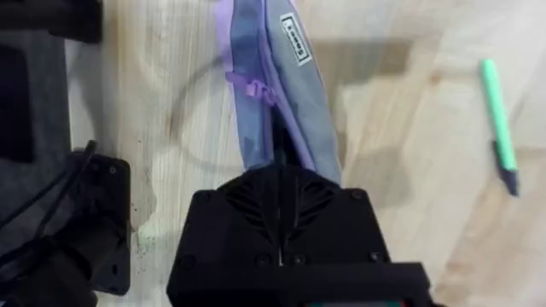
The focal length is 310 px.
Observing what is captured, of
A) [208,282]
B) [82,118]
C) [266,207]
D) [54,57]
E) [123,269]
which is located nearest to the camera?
[208,282]

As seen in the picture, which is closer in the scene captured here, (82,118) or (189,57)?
(189,57)

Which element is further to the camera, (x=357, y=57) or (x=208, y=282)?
(x=357, y=57)

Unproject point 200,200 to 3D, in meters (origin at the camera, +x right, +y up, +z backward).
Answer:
(-0.039, -0.026, -0.159)

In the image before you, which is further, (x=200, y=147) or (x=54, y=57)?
(x=54, y=57)

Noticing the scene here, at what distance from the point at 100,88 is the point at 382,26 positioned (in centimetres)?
28.9

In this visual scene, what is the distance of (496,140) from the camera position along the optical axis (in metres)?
0.308

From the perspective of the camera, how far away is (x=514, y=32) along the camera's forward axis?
276 millimetres

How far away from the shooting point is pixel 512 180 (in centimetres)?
31.2

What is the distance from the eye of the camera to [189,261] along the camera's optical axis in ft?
0.404

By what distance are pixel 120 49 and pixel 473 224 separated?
16.35 inches

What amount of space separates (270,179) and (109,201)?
0.274 m

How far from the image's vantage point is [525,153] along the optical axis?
0.310 meters

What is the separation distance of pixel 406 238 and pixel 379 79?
18.5 centimetres

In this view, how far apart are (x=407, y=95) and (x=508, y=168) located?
4.86 inches

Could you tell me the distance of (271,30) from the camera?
22.5cm

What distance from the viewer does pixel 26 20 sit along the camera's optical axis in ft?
0.778

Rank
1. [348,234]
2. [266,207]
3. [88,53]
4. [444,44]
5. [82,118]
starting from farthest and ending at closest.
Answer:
1. [82,118]
2. [88,53]
3. [444,44]
4. [266,207]
5. [348,234]

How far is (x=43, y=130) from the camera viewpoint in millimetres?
1331

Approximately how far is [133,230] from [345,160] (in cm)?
27.5

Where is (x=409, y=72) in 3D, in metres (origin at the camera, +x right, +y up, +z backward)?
(0.125, 0.073, -0.294)

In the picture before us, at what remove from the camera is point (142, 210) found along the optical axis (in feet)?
1.240

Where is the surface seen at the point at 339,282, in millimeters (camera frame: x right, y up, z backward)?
(21, -45, -104)
